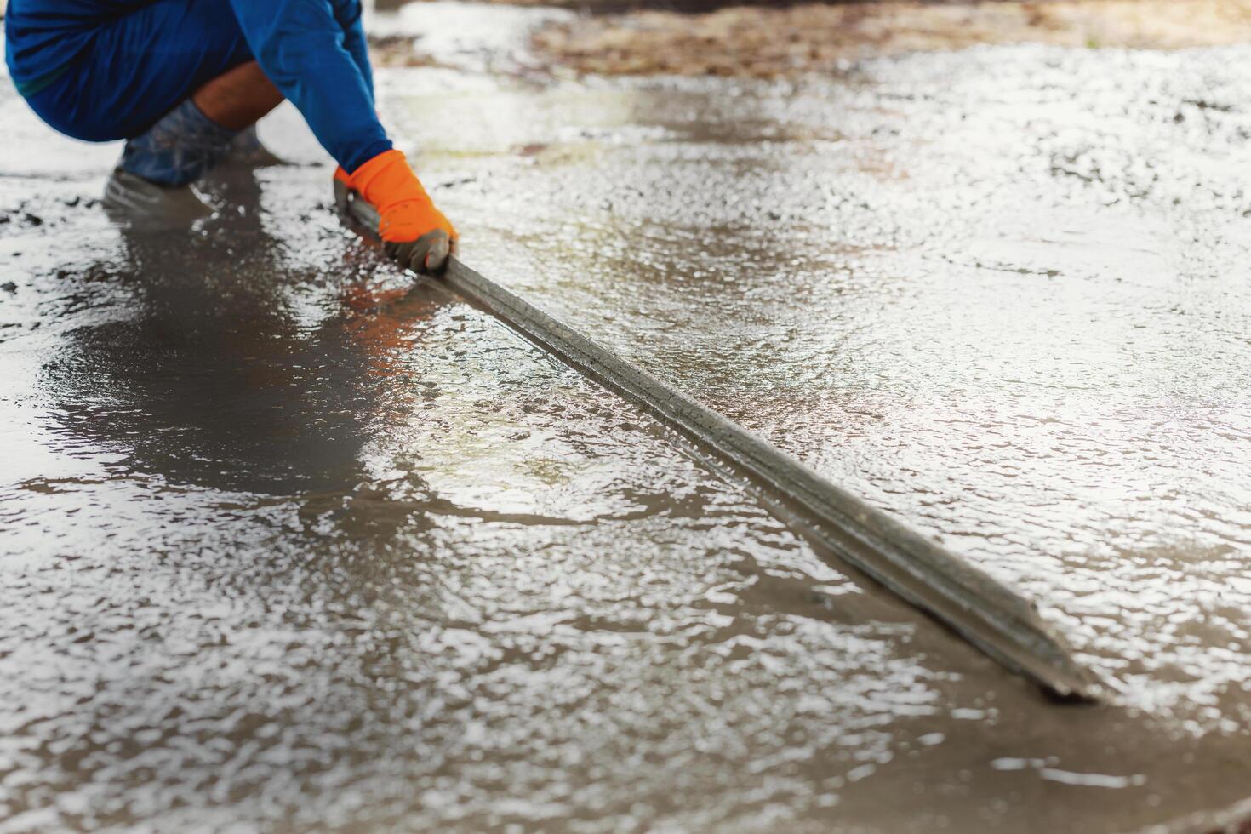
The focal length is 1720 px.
The orange rubber glove sits 3.18 m from the camera.
The distance from the camera to the long wooden straightedge comes out to 2.45 m.
The z-distance from the camera to the rubber boot at x=168, y=167 is 3.71 m.
The distance of the rubber boot at x=168, y=167 from the long wooden straightedge at x=806, y=497 is about 1.89 m.
